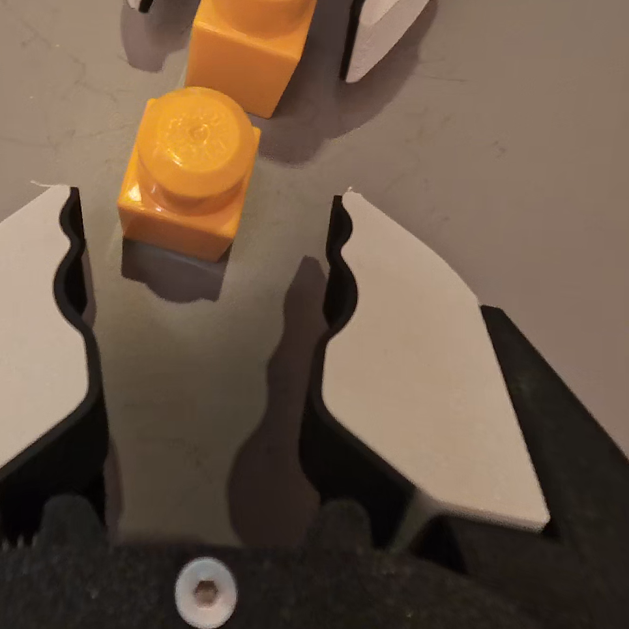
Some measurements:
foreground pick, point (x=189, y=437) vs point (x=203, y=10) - point (x=203, y=10)
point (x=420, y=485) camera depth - 71 millimeters
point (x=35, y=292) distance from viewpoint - 83 millimeters
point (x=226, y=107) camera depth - 110 millimeters
